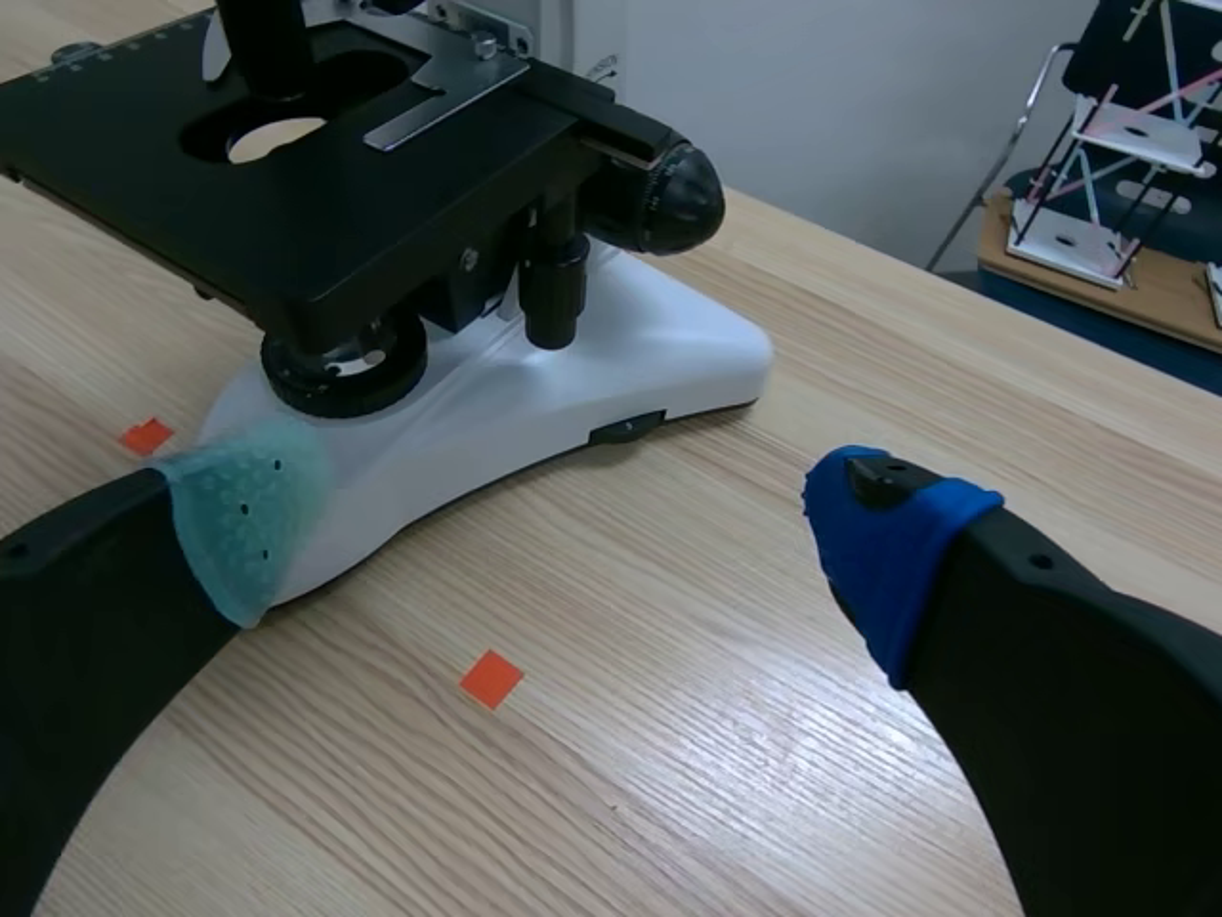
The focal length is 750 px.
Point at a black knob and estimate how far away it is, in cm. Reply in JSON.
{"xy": [669, 209], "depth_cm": 28.9}
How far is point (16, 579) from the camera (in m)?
0.078
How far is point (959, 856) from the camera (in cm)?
29.2
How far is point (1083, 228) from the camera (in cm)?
108.3
